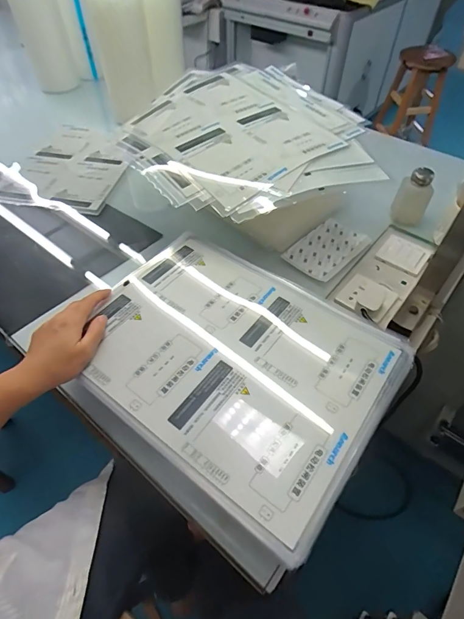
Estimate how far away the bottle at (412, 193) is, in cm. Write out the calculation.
Edge pixels: (426, 167), (400, 226)
True span ≈ 13.3 cm
Span in pixels = √((426 − 400)² + (226 − 167)²) = 64 px
Focal length ≈ 370 px
Distance = focal length × true span ÷ span in pixels = 370 × 13.3 ÷ 64 = 76.9 cm
